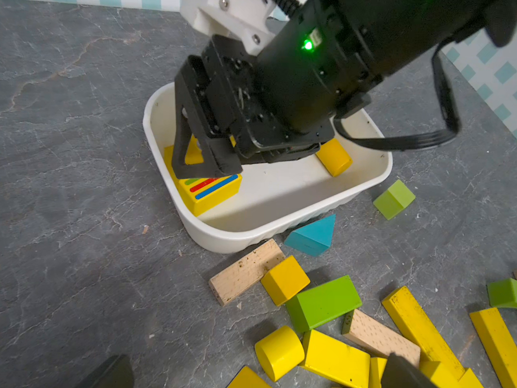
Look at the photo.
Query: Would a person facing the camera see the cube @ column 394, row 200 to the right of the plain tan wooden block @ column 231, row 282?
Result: No.
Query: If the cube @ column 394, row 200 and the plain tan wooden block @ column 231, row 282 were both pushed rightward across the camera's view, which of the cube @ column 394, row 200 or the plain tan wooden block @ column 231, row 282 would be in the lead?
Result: The cube.
